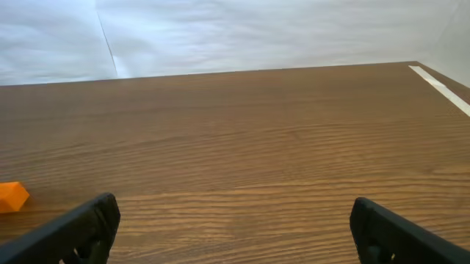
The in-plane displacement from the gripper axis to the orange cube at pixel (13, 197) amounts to 27.4 cm to the left and 13.4 cm down.
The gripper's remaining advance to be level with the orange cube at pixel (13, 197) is 14.3 cm.
